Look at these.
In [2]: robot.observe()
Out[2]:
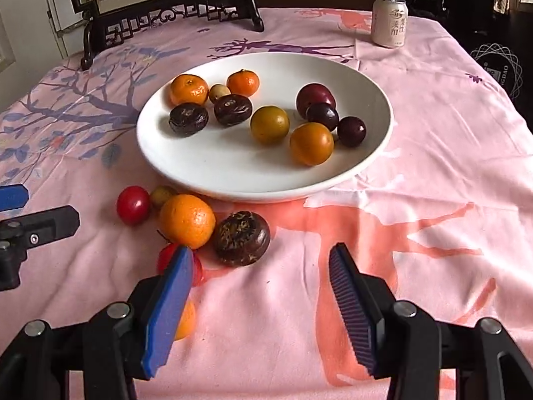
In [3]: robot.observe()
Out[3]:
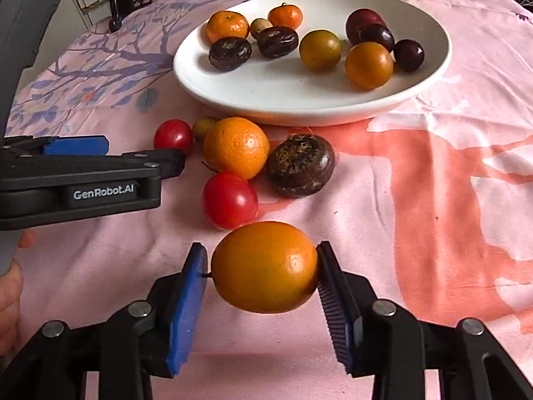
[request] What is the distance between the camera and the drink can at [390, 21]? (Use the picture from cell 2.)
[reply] 45.1cm.
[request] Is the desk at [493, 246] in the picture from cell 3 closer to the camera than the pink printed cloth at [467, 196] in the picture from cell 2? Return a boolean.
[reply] True
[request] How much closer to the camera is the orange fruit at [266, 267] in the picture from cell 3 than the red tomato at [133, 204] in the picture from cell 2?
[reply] 12.8cm.
